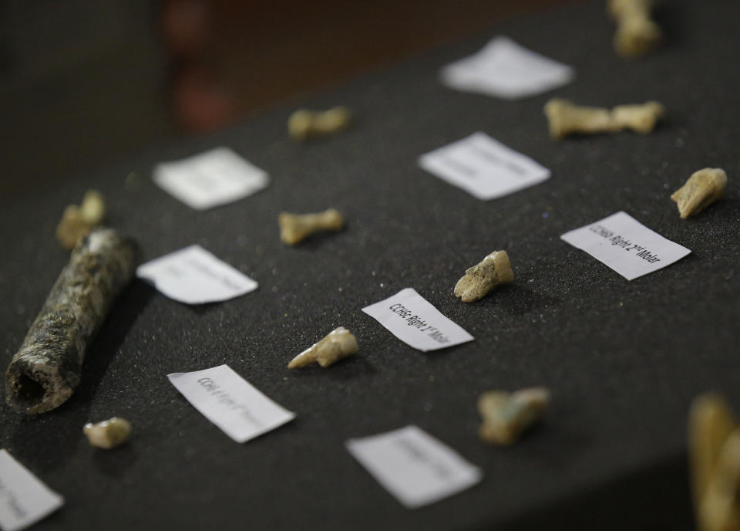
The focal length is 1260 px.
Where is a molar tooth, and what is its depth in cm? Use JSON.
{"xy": [327, 350], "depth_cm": 32.0}
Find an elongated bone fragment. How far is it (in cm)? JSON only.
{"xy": [68, 322], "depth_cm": 34.4}
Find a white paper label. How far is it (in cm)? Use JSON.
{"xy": [415, 465], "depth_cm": 28.0}
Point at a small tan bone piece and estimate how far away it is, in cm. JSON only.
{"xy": [600, 118], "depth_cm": 39.7}
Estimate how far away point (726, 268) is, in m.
0.316
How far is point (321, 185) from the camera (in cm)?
42.2
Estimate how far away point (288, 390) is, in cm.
31.7
